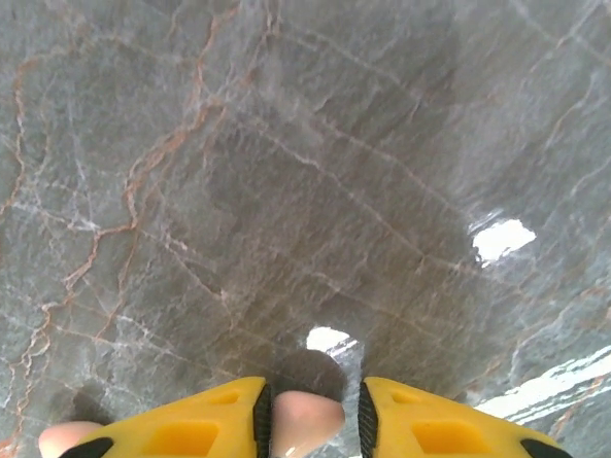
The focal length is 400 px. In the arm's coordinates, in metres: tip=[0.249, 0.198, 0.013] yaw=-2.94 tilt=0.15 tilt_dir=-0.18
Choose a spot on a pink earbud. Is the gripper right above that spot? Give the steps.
Pink earbud: pixel (302, 417)
Going straight down, the gripper lands at: (315, 395)
Error right in the picture ~ -0.002 m
Error up in the picture ~ 0.000 m
Picture right, in the arm's axes = (cos(yaw), sin(yaw)) = (cos(-2.94), sin(-2.94)) = (-0.980, -0.200)
Picture up, in the arm's axes = (-sin(yaw), cos(yaw)) = (0.200, -0.980)
Move = error right * picture right + error up * picture up = -0.002 * (-0.980, -0.200) + 0.000 * (0.200, -0.980) = (0.002, 0.000) m
New position = tip + move = (0.249, 0.198) + (0.002, 0.000) = (0.251, 0.198) m
Length of the move = sqrt(0.002**2 + 0.000**2) = 0.002 m
Lined up (within 0.02 m)? 0.002 < 0.02, so yes
